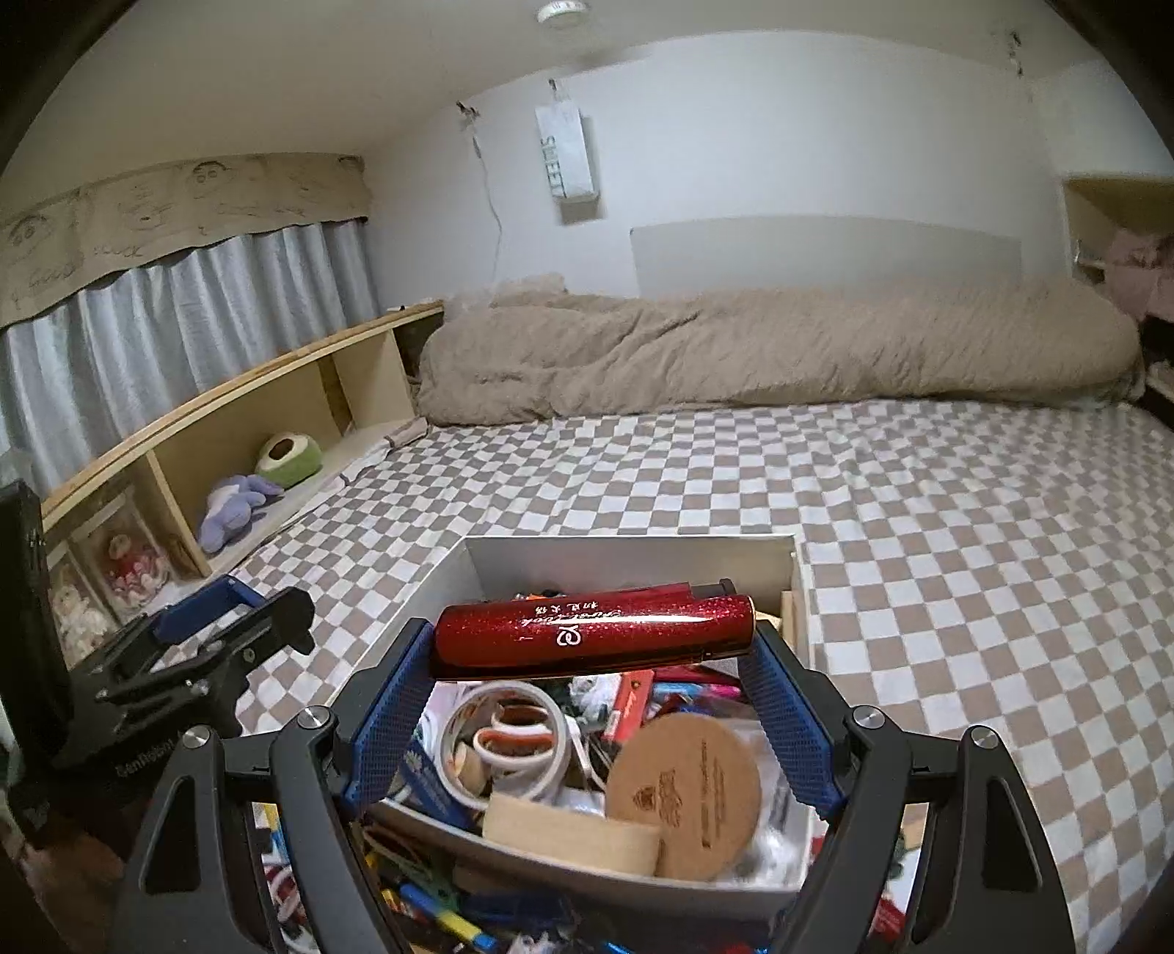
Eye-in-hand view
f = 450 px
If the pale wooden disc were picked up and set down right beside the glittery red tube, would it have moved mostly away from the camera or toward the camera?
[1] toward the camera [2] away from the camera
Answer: [1] toward the camera
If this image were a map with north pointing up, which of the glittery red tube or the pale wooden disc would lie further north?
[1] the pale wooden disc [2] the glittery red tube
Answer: [2] the glittery red tube
